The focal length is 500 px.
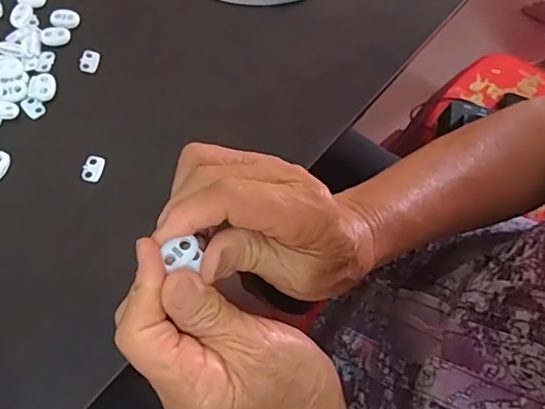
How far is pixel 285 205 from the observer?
0.766ft

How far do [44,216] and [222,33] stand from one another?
202 mm

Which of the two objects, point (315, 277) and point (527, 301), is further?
point (527, 301)

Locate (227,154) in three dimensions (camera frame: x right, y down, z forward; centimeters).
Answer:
(-2.4, -2.6, 26.0)

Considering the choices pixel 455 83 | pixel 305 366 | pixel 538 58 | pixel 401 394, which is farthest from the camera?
pixel 538 58

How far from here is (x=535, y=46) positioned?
1392 millimetres

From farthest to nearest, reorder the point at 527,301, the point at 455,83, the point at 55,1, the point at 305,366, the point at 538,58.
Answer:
the point at 538,58
the point at 455,83
the point at 55,1
the point at 527,301
the point at 305,366

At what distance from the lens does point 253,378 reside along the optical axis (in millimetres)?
226

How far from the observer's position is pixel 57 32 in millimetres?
369

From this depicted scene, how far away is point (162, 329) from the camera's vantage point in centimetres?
22.1

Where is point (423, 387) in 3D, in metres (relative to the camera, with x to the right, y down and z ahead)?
(0.081, 0.100, 0.297)

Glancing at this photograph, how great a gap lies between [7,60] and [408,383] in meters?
0.35

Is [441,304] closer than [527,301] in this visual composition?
No

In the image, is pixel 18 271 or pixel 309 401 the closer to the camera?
pixel 309 401

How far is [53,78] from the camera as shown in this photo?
35.5 centimetres

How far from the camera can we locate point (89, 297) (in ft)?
1.18

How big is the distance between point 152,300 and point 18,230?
17.5 cm

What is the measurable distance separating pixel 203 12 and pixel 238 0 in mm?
32

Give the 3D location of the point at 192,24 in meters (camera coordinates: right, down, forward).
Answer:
(-0.066, -0.148, 0.400)

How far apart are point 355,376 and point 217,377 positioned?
17.3cm

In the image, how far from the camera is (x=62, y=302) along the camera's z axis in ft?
1.14

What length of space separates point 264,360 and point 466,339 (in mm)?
128

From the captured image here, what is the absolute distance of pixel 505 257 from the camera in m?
0.32
